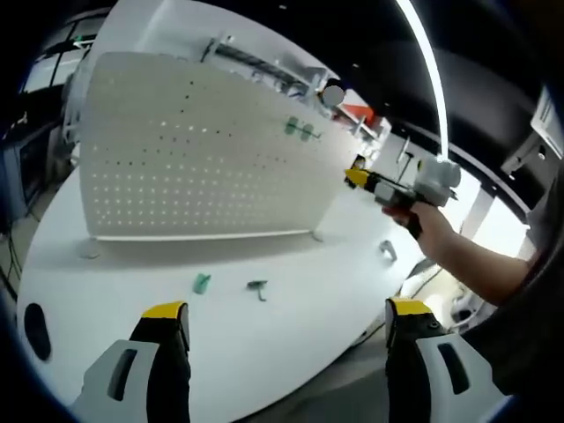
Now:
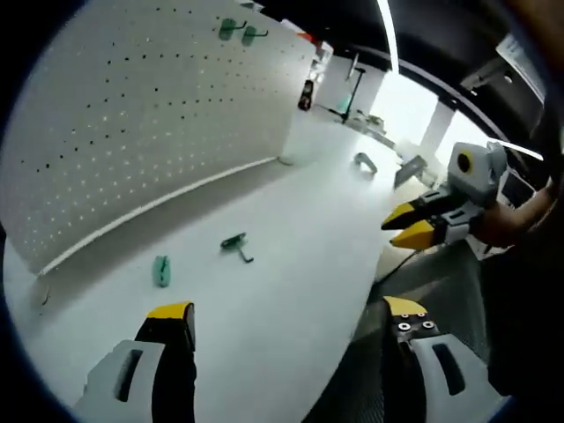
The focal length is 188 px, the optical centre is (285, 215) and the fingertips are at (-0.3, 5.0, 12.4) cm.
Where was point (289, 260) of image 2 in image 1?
[293, 310]
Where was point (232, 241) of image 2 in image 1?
[256, 283]
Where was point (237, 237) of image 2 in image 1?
[260, 282]
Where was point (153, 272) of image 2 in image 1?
[194, 282]
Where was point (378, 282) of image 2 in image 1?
[353, 346]
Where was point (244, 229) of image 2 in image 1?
[268, 278]
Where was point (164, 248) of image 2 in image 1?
[206, 270]
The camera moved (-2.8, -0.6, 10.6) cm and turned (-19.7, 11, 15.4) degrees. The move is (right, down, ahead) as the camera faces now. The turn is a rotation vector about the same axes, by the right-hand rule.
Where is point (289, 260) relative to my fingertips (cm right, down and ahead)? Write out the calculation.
In image 1: (293, 310)
Lens distortion: too large to triangulate
Depth ≈ 28.7 cm
Right of the camera ≈ 0.7 cm
Down from the camera ≈ 7.0 cm
Offset = (right, down, depth) - fingertips = (0.7, 7.0, 28.7) - (-0.3, 5.0, 12.4) = (1.0, 2.0, 16.3) cm
Between the fingers? no
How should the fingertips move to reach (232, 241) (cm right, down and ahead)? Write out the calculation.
In image 1: (256, 283)
Lens distortion: too large to triangulate
Depth ≈ 27.1 cm
Right of the camera ≈ -7.9 cm
Down from the camera ≈ 4.0 cm
Offset = (right, down, depth) - fingertips = (-7.9, 4.0, 27.1) - (-0.3, 5.0, 12.4) = (-7.6, -1.0, 14.7) cm
Between the fingers? no
